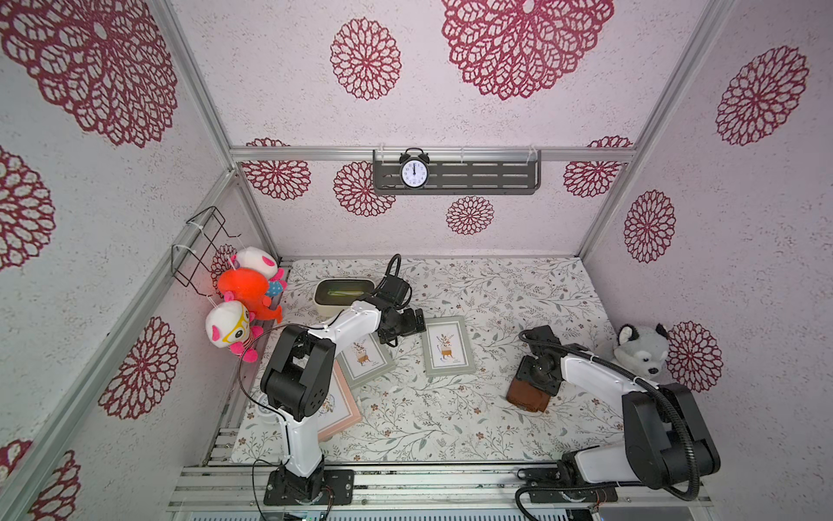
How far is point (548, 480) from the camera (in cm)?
76.1
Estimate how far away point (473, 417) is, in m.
0.863
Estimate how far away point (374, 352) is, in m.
0.975
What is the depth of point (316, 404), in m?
0.531
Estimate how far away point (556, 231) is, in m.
1.203
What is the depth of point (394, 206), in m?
1.111
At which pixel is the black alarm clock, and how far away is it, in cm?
(414, 170), 91.2 cm
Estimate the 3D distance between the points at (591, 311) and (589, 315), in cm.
1.9
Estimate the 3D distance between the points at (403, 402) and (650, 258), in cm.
82.0
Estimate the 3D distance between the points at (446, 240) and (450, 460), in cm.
74.9
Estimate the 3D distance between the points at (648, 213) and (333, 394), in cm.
103.6
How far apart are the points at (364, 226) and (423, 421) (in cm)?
68.9
